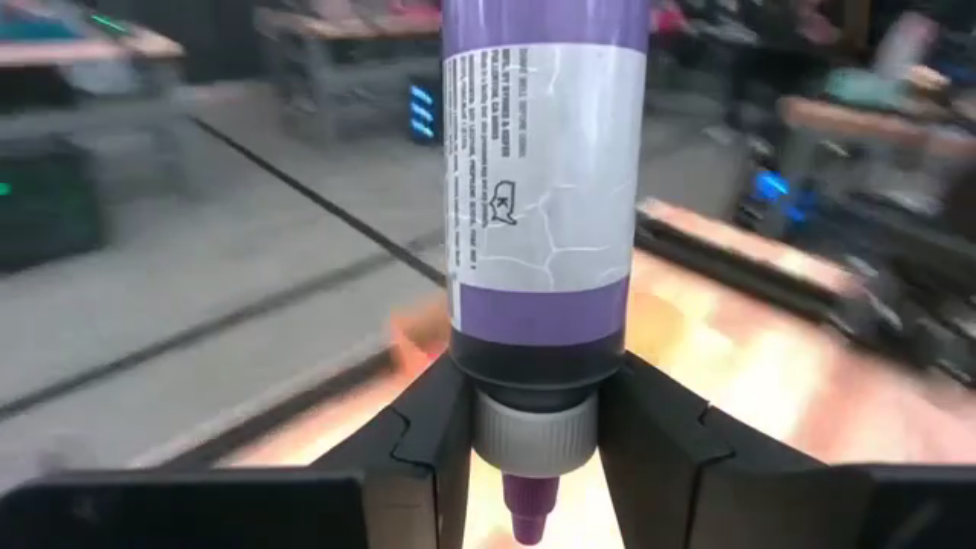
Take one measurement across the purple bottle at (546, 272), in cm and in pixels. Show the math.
True span: about 3.1 cm
Edge pixels: (449, 272), (629, 272)
Apparent span = 629 - 449 = 180 px
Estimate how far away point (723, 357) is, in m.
0.60
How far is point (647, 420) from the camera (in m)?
0.07
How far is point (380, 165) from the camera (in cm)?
362.8
